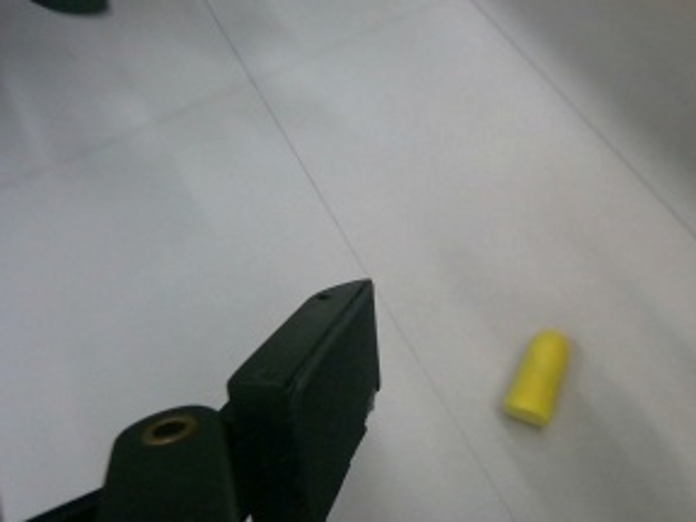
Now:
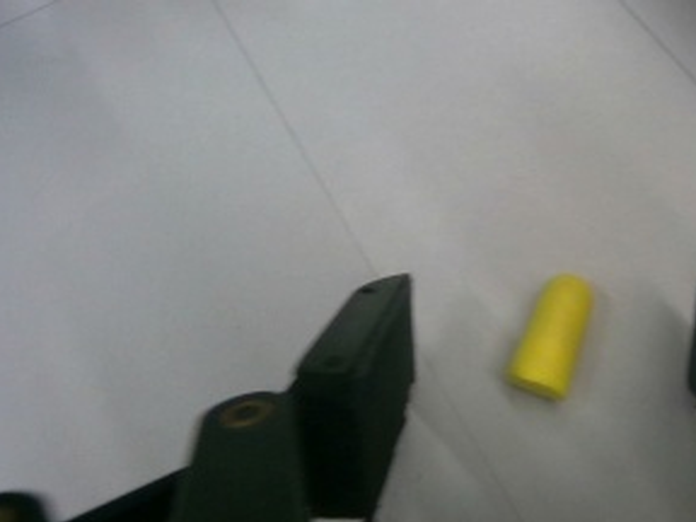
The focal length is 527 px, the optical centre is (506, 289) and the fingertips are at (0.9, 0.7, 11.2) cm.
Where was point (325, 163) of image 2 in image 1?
[361, 245]
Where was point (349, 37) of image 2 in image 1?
[381, 150]
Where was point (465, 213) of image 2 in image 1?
[470, 284]
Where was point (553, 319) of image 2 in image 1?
[539, 362]
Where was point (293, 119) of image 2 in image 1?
[337, 212]
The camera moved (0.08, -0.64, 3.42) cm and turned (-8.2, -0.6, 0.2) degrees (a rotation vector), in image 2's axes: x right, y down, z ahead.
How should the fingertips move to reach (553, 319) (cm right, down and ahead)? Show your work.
Match in image 1: (539, 362)
Lens distortion: small
Without the rotation = (539, 362) rotated by (8.2, 0.6, -0.2) degrees = (544, 286)
Parallax in y = 286 − 319 = -33 px
Pixels from centre = 286 − 289 = -3 px
Depth = (focal length × move down − pixels from centre × move ahead) ÷ parallax = (527 × (-0.64) − (-3) × 3.42) ÷ (-33) = (-337.28 − (-10.26)) ÷ (-33) = -327.02 ÷ (-33) = 9.9 cm
Right of the camera = (x − centre x) × depth ÷ focal length = (553 − 506) × 9.9 ÷ 527 = 0.9 cm
Down from the camera = (y − centre y) × depth ÷ focal length = (319 − 289) × 9.9 ÷ 527 = 0.6 cm
From the fingertips = (right, down, depth) − fingertips = (0.9, 0.6, 9.9) − (0.9, 0.7, 11.2) = (0.0, -0.1, -1.3) cm
Is that point where the fingertips would close? yes
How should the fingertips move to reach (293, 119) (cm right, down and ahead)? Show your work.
Match in image 1: (337, 212)
Lens distortion: small
Without the rotation = (337, 212) rotated by (8.2, 0.6, -0.2) degrees = (337, 134)
Parallax in x = 337 − 293 = 44 px
Pixels from centre = 337 − 506 = -169 px
Depth = (focal length × move right − pixels from centre × move ahead) ÷ parallax = (527 × 0.08 − (-169) × 3.42) ÷ 44 = (42.16 − (-577.98)) ÷ 44 = 620.14 ÷ 44 = 14.1 cm
Right of the camera = (x − centre x) × depth ÷ focal length = (293 − 506) × 14.1 ÷ 527 = -5.7 cm
Down from the camera = (y − centre y) × depth ÷ focal length = (119 − 289) × 14.1 ÷ 527 = -4.5 cm
From the fingertips = (right, down, depth) − fingertips = (-5.7, -4.5, 14.1) − (0.9, 0.7, 11.2) = (-6.6, -5.2, 2.9) cm
Is that point where the fingertips would close? no
